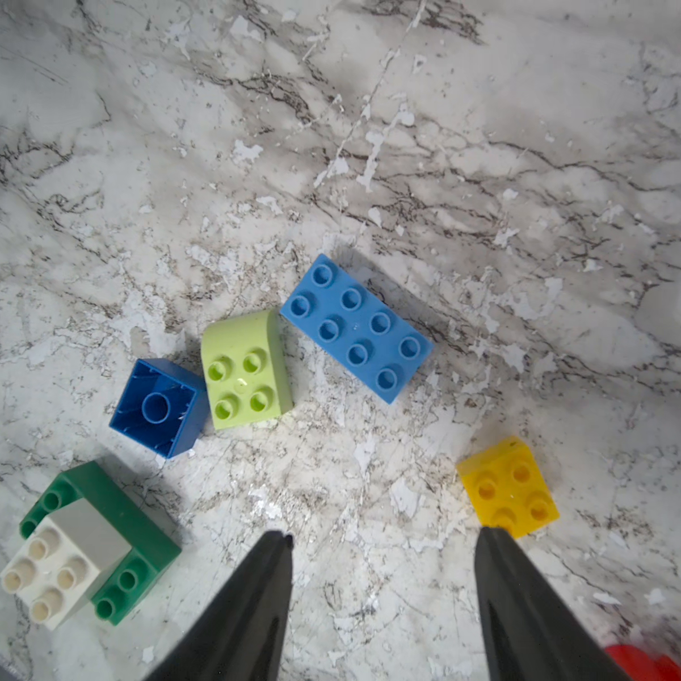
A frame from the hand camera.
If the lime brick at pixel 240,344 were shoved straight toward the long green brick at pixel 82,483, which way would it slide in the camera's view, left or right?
Left.
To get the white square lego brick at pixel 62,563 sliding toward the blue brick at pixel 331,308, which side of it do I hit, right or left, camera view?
Left.
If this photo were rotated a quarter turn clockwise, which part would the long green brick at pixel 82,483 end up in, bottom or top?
Top.
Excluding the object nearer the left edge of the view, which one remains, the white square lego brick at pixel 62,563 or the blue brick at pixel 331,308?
The blue brick.
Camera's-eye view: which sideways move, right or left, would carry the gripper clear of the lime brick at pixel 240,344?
Right.
